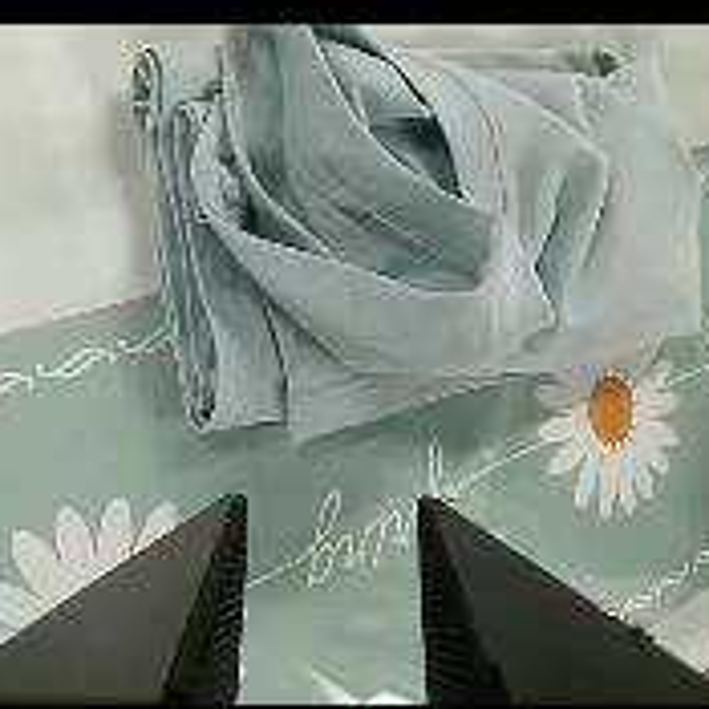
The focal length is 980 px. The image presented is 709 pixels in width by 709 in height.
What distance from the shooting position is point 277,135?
17.29 inches

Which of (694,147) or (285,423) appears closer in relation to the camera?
(285,423)

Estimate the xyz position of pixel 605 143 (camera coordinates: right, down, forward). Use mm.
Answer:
(143, -120, 560)

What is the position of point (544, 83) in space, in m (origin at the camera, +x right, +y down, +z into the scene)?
(0.104, -0.148, 0.535)

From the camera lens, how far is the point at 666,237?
0.581 m

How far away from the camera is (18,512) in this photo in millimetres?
365

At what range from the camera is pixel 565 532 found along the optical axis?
1.729 feet

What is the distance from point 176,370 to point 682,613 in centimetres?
35.4

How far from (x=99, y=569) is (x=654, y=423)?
33.9 centimetres

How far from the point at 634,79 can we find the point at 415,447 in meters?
0.269

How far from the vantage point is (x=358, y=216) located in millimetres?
461

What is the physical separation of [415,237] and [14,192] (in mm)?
192

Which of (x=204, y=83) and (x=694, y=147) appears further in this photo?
(x=694, y=147)

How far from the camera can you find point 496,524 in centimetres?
49.9

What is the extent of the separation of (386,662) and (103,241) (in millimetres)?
233

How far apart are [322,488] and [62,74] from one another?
20.6 cm

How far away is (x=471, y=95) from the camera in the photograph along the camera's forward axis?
0.506 metres

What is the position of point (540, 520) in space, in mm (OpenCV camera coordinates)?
(99, 89, 517)

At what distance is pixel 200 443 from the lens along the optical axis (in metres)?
0.409

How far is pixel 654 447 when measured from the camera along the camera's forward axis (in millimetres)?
571
